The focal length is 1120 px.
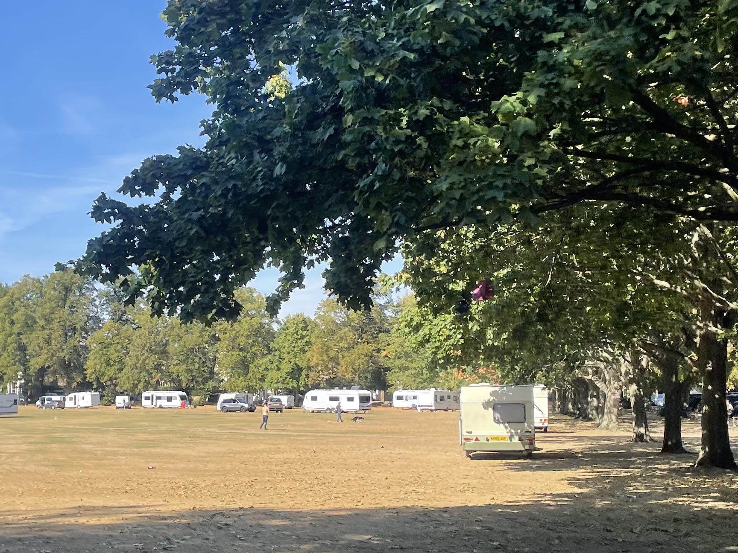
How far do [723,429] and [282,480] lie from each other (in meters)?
11.5

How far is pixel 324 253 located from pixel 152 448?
34179mm

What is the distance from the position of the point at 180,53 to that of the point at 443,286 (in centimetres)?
927

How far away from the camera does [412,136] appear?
10350 mm

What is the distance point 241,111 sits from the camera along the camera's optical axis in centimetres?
1229

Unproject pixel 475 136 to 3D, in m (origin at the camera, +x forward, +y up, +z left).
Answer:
(10.21, 1.25, -0.94)

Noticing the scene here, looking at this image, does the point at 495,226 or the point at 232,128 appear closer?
the point at 232,128

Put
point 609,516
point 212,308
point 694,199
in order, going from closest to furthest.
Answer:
point 212,308
point 694,199
point 609,516

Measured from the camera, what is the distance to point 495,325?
27.1 metres

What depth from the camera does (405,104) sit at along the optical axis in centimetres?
1077

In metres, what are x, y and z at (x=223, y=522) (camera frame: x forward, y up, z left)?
(18.52, -4.13, 2.44)

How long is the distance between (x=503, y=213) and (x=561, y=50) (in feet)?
5.77

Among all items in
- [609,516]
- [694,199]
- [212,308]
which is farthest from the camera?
[609,516]

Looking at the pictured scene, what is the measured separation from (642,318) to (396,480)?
7497mm

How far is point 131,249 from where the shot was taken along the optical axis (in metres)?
12.0

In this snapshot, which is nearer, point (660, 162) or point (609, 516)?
point (660, 162)

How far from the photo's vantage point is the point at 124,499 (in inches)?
909

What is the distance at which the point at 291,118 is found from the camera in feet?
35.7

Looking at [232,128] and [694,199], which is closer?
[232,128]

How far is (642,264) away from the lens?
955 inches

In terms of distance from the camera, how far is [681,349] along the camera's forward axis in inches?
1272

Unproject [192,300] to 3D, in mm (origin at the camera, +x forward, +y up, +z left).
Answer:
(12505, -268, 1993)

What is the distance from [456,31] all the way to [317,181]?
7.38ft
